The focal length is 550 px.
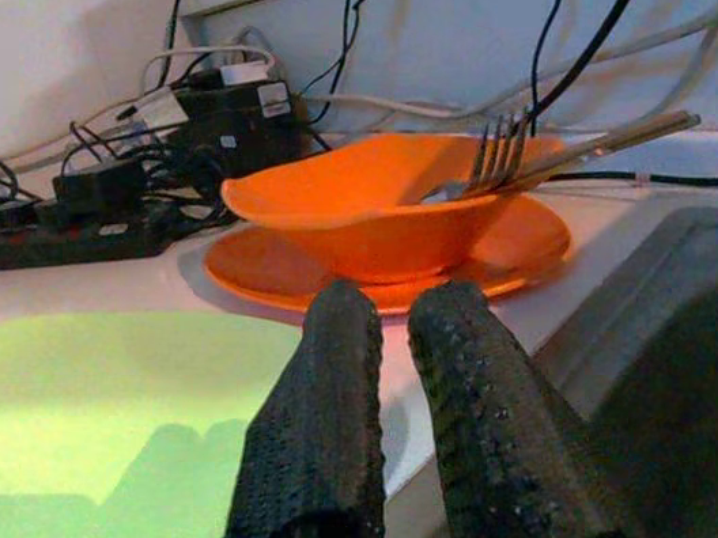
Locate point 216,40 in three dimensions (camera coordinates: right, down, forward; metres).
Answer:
(-0.186, -0.300, 0.709)

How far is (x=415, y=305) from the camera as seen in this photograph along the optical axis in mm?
97

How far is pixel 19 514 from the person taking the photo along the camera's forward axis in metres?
0.180

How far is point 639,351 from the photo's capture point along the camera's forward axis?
225mm

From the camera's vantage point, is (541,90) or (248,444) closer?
(248,444)

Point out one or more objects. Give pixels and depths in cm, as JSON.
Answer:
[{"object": "fork", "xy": [503, 158], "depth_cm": 22.4}]

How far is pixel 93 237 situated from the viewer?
17.26 inches

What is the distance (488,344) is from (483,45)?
16.68 inches

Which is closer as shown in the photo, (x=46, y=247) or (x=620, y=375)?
(x=620, y=375)

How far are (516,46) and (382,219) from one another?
10.55 inches

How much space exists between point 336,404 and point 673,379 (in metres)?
0.219

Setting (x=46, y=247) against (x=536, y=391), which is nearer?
(x=536, y=391)

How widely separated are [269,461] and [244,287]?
0.846 feet

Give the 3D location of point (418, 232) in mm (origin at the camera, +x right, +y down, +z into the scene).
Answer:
(27, -17, 252)

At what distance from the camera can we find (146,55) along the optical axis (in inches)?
27.60

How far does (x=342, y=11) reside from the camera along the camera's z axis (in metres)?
0.542

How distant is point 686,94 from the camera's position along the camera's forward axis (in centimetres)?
36.8

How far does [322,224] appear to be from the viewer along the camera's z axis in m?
0.241
